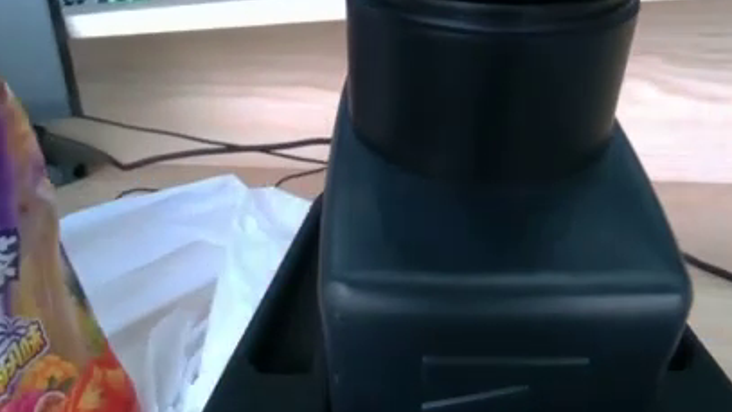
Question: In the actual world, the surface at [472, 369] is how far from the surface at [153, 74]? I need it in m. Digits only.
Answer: 0.581

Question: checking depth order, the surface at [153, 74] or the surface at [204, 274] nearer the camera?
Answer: surface at [204, 274]

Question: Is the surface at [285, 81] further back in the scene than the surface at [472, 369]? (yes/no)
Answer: Yes.

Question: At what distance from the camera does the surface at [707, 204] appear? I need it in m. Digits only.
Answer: 0.414

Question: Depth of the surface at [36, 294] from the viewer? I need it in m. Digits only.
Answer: 0.228

